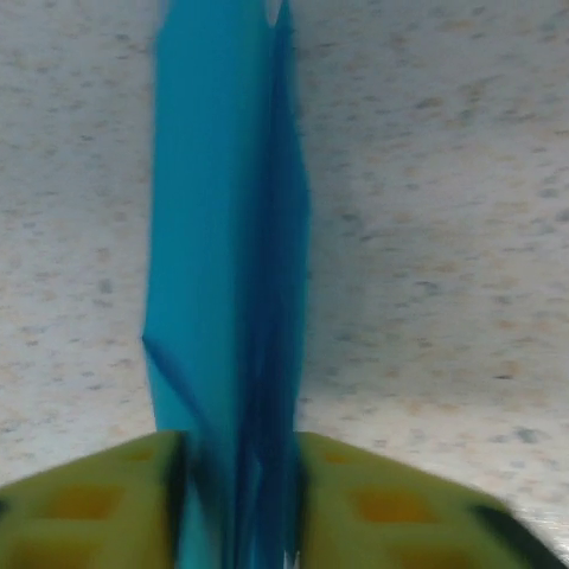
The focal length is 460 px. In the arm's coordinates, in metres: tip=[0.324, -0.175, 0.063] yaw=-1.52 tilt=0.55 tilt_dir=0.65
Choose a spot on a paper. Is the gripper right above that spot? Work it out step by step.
Paper: pixel (224, 323)
Going straight down, the gripper lands at: (287, 397)
Error right in the image ~ -0.020 m
Error up in the image ~ 0.021 m
Image right, in the arm's axes = (cos(yaw), sin(yaw)) = (cos(-1.52), sin(-1.52)) = (0.051, -0.999)
Image up, in the arm's axes = (-sin(yaw), cos(yaw)) = (0.999, 0.051)
Move = error right * image right + error up * image up = -0.020 * (0.051, -0.999) + 0.021 * (0.999, 0.051) = (0.020, 0.021) m
Goal = tip + move = (0.324, -0.175) + (0.020, 0.021) = (0.344, -0.154) m
Distance to move = sqrt(0.020**2 + 0.021**2) = 0.029 m
Lined up (within 0.02 m)? 0.029 >= 0.02, so no
